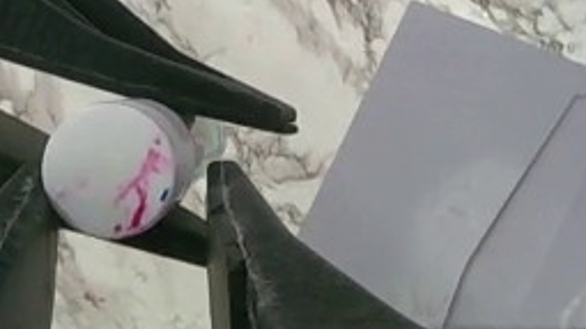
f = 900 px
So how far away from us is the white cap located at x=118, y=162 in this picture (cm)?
I'd say 13.4 cm.
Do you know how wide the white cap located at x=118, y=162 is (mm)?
Best guess: 22 mm.
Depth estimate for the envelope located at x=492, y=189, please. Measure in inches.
16.9 in, roughly.
